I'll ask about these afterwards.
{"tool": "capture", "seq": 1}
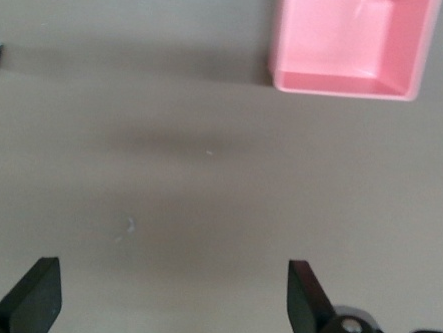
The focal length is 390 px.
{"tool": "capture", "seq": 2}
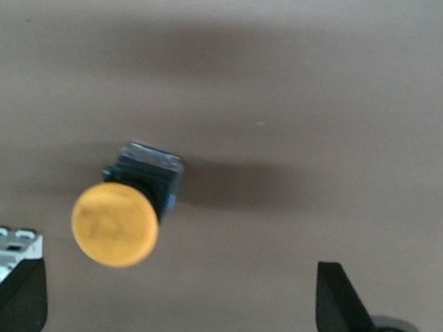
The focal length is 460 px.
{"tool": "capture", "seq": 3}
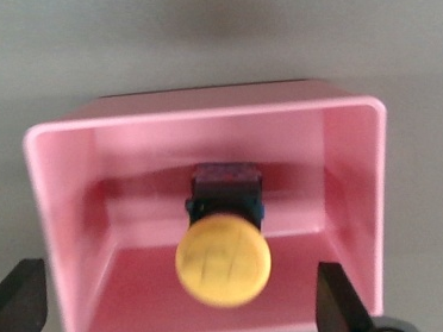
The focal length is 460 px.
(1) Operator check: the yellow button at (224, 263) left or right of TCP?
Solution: Right, no doubt.
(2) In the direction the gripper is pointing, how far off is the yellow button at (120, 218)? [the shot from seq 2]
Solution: That'd be 4.0 centimeters.
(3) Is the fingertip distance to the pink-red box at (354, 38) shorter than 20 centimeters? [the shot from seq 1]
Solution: No.
